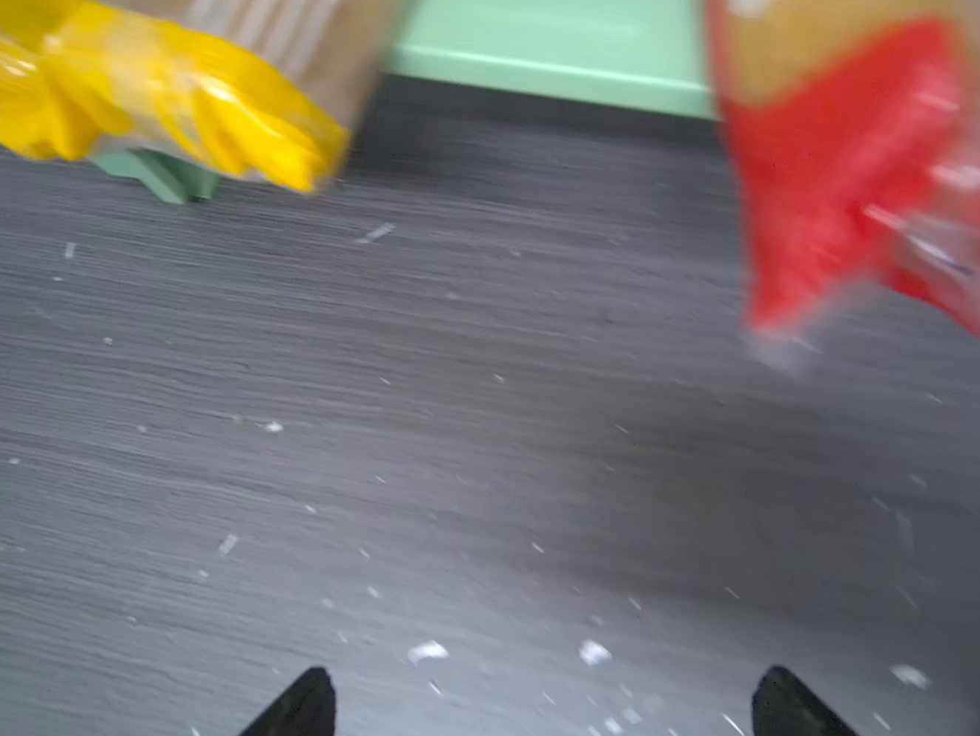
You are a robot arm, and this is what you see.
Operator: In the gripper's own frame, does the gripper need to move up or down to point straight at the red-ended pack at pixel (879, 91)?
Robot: up
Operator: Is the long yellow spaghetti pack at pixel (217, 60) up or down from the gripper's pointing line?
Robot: up
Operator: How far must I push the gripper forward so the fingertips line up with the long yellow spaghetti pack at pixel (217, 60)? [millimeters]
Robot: 81 mm
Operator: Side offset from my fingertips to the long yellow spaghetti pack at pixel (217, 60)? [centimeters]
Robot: 7.8 cm to the left
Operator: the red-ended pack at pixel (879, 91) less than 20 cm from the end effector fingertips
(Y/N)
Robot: Y
